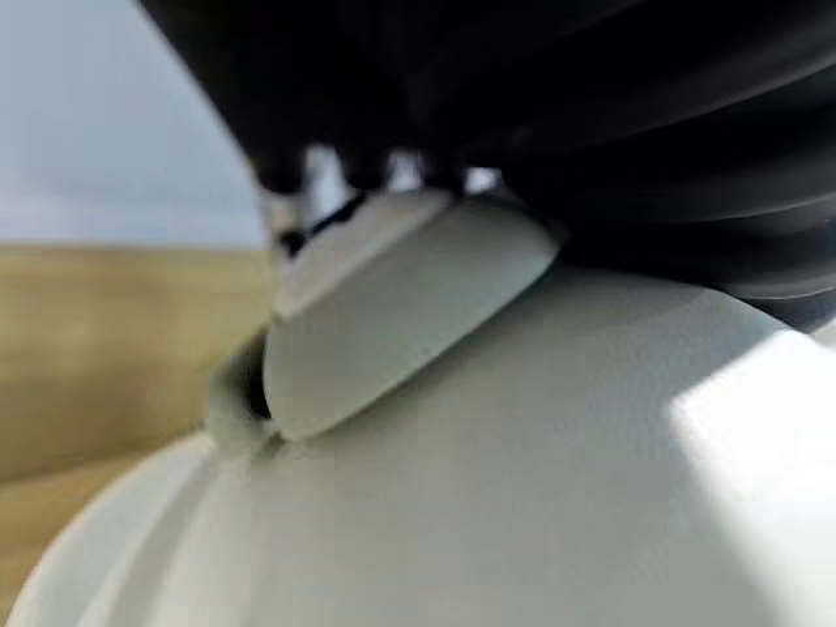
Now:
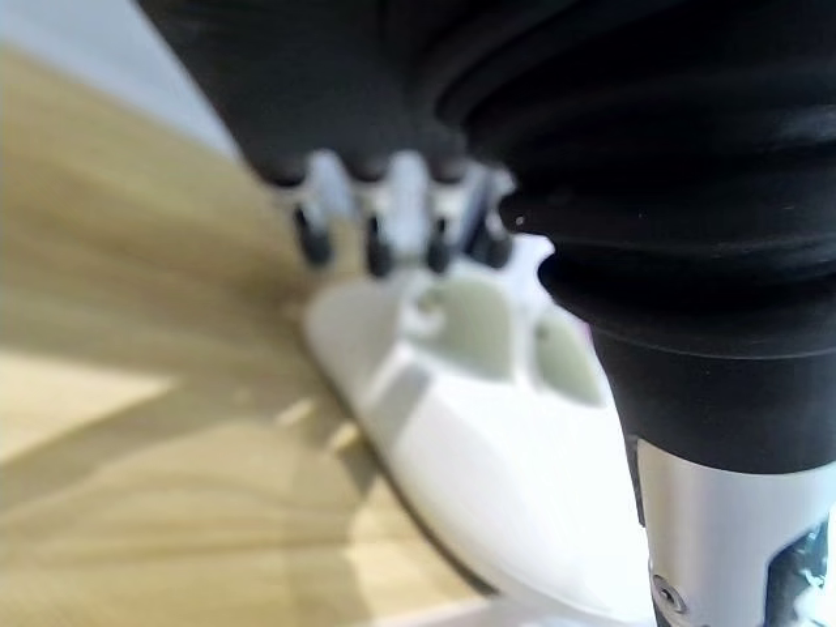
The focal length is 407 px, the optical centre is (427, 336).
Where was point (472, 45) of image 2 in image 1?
on the gripper
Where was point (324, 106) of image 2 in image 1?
on the gripper
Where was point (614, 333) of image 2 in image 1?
on the gripper
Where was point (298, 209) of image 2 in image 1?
on the gripper
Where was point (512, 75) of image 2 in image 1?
on the gripper
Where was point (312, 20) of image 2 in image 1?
on the gripper
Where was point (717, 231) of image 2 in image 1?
on the gripper
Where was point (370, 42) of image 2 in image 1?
on the gripper
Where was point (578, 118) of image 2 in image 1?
on the gripper
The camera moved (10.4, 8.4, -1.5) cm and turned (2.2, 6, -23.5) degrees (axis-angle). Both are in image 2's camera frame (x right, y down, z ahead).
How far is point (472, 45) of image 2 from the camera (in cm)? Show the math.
In image 1: it moves with the camera, so can't triangulate
Depth by eye ≈ 6.2 cm
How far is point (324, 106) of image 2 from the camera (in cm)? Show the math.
In image 1: it moves with the camera, so can't triangulate
Depth by eye ≈ 8.7 cm
